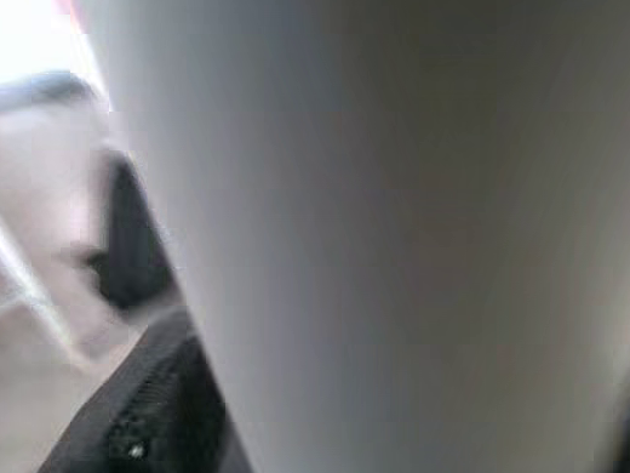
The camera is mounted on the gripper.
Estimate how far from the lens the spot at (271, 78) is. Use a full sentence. The range from the camera to the spot at (271, 78) is 3.7 cm.
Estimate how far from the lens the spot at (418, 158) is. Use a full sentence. The range from the camera to the spot at (418, 158) is 3.8 cm.
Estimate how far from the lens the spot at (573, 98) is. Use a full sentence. The range from the camera to the spot at (573, 98) is 3.6 cm.
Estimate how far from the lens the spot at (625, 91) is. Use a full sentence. The range from the camera to the spot at (625, 91) is 3.7 cm.
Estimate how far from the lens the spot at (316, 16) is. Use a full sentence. The range from the camera to the spot at (316, 16) is 3.4 cm.
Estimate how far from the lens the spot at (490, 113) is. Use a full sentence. The range from the camera to the spot at (490, 113) is 3.6 cm.
